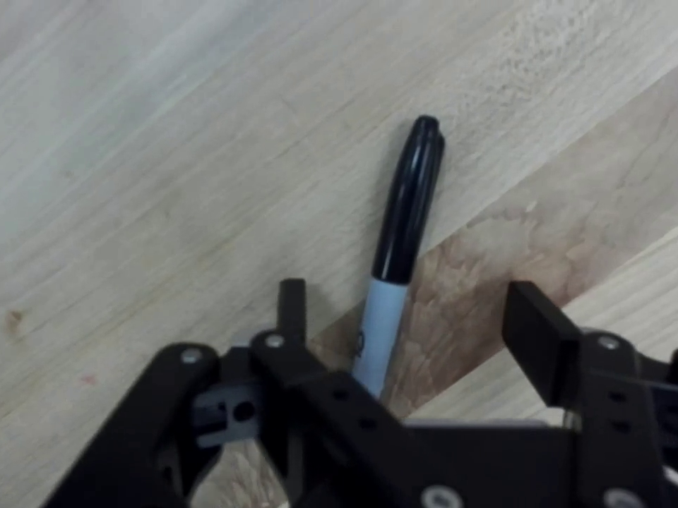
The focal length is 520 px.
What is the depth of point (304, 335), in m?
0.131
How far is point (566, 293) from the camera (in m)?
0.171
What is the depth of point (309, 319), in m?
0.172
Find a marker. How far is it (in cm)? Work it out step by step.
Location: (424, 145)
Edges: (376, 250), (415, 259)
Size in pixels = √((415 − 376)² + (259 − 250)²) = 40 px
Actual size ≈ 1.2 cm
Depth = focal length × actual size ÷ size in pixels = 520 × 1.2 ÷ 40 = 15.6 cm
